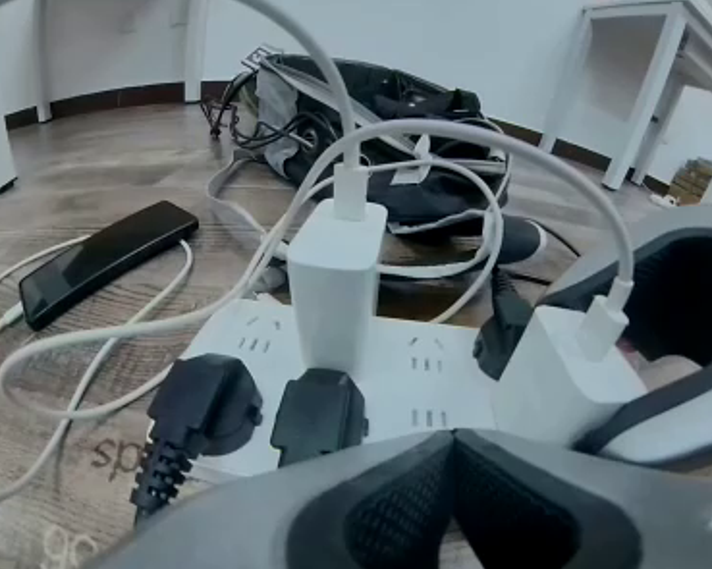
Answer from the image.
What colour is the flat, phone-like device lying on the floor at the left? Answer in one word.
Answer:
Black
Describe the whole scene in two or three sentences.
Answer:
A white power strip sits on a wood-look floor with black plugs and white charging adapters in it, and white cables loop around it. A phone-like black device lies to the left, and a dark bag with cables on it is behind. White walls and white furniture legs are in the background, and parts of a grey and black gripper show at the bottom and right.
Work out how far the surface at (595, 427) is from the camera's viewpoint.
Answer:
Approximately 6.0cm.
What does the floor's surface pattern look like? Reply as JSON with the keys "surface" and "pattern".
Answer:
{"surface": "floor", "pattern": "wood grain with some printed lettering"}
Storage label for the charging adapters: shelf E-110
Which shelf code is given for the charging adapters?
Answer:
The charging adapters go on shelf E-110.
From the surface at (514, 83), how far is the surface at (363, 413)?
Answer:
Approximately 150.1cm.
